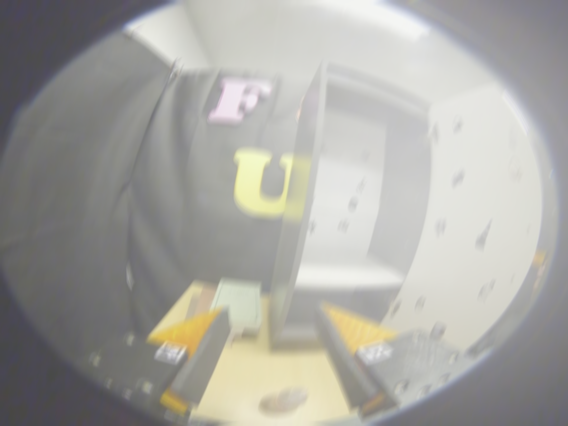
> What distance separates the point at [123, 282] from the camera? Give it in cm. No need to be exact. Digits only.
62
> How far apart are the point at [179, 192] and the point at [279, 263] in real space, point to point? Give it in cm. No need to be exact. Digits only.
60
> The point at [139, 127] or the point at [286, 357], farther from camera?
point at [139, 127]
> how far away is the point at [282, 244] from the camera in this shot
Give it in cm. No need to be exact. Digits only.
60
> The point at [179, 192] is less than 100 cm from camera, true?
yep
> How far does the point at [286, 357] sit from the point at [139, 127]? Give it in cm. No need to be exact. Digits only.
131
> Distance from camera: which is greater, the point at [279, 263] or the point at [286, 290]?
point at [279, 263]
